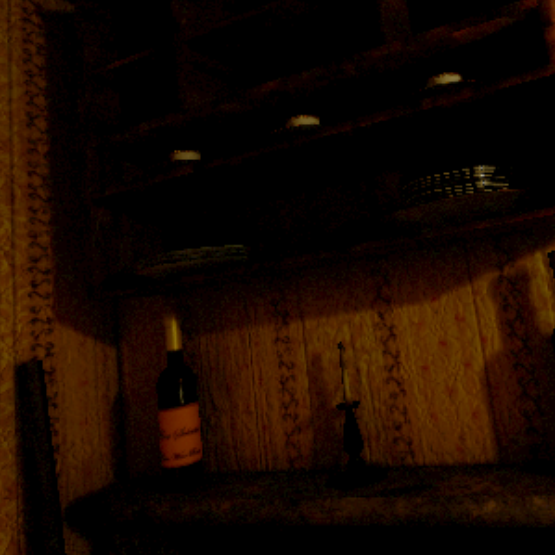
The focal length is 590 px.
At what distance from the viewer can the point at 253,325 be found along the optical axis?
72.7 inches

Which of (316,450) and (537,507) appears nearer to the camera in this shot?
(537,507)

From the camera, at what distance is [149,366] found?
2.07m

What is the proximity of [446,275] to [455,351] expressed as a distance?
7.5 inches

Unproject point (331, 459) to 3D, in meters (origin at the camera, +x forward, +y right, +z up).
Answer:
(1.71, 0.16, -0.48)

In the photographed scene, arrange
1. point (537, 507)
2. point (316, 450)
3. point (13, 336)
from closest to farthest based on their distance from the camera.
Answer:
1. point (537, 507)
2. point (316, 450)
3. point (13, 336)

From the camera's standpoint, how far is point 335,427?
1699mm

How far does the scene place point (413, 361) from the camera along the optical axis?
5.13 ft

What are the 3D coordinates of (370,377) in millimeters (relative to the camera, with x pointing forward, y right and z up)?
(1635, 261, -259)

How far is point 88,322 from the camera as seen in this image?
2060mm

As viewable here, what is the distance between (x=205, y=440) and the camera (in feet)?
6.39

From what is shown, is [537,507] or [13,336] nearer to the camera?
[537,507]

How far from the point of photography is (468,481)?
54.0 inches

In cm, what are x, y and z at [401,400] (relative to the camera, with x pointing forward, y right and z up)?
(158, 33, -31)

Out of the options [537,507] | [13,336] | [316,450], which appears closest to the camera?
[537,507]

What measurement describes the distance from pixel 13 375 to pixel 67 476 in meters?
0.34

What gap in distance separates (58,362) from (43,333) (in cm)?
10

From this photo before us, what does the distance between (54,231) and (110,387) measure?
1.72ft

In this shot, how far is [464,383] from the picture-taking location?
1.49 metres

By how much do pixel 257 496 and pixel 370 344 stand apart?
45 centimetres

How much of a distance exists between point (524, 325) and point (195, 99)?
1047 mm

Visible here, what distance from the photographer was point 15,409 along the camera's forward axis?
1.85 meters
